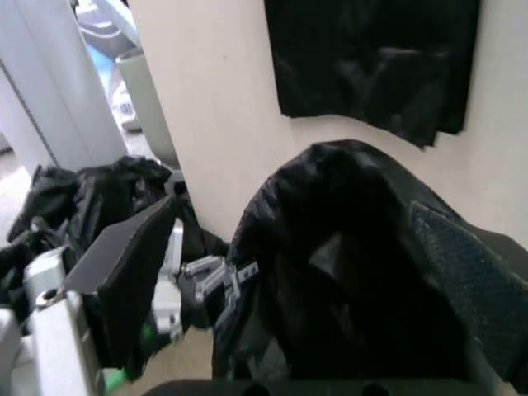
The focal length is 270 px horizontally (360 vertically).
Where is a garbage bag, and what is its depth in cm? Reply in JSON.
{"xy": [385, 63], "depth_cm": 36.8}
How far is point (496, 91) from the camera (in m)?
0.354
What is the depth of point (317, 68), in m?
0.449
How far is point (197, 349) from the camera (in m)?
0.729
